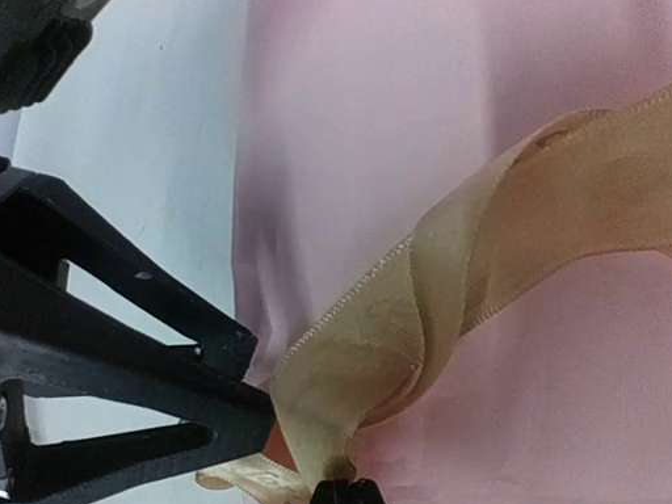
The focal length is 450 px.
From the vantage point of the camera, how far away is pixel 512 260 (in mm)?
87

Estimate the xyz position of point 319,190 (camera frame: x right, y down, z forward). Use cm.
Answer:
(-0.6, -2.3, 17.0)

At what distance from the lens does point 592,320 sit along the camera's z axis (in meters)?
0.084

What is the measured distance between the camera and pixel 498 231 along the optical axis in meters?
0.087

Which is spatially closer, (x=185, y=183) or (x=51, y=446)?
(x=51, y=446)

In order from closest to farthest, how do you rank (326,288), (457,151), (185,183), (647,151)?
1. (647,151)
2. (457,151)
3. (326,288)
4. (185,183)

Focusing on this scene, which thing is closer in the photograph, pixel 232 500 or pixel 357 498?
pixel 357 498

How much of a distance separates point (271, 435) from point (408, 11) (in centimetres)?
15.1

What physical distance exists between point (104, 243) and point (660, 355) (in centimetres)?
13.3

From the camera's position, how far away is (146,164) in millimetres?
245

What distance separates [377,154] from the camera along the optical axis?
0.157 meters

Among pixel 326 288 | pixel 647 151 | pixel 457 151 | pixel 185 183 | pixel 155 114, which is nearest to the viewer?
pixel 647 151

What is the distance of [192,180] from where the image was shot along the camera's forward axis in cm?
21.6

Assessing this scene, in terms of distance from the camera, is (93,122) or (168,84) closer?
(168,84)

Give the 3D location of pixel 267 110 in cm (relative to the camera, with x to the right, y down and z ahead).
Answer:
(-3.0, -6.2, 19.1)

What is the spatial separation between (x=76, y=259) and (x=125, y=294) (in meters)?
0.017

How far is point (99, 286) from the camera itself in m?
0.259

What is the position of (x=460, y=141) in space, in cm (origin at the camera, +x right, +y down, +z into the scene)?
(3.9, -3.6, 13.8)

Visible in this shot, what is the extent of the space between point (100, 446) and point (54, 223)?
0.188 ft

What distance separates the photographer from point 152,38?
264mm

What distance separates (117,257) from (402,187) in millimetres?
92

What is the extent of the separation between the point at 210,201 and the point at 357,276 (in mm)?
89

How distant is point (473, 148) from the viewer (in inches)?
5.30
